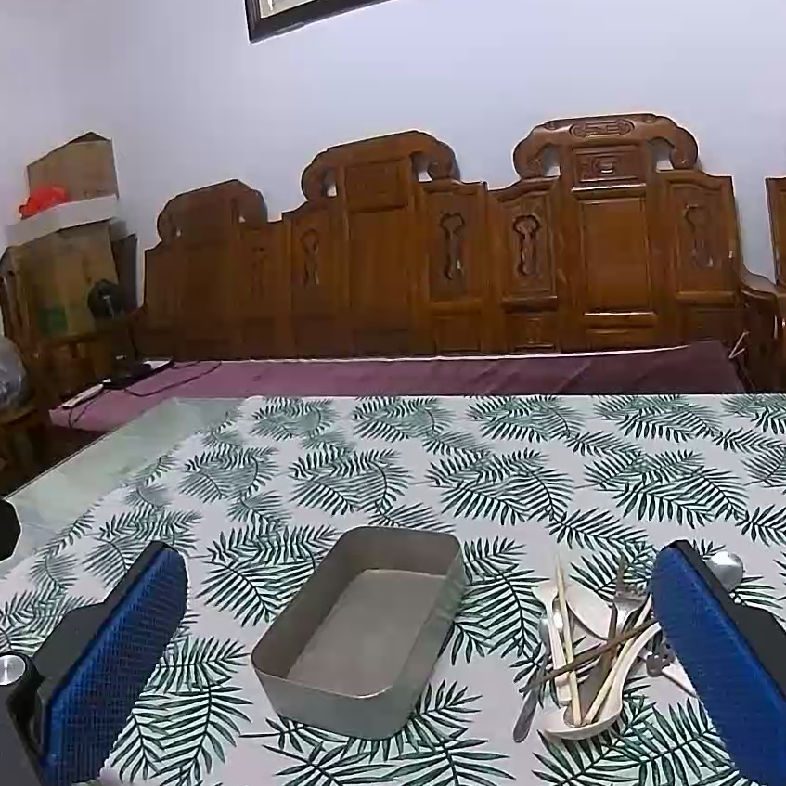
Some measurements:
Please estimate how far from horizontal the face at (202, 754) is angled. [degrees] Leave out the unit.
0

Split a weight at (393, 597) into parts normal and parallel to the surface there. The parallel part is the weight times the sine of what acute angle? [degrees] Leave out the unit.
1

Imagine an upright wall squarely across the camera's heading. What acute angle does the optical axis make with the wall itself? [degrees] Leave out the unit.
71

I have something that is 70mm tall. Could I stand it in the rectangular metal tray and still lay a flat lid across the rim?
No

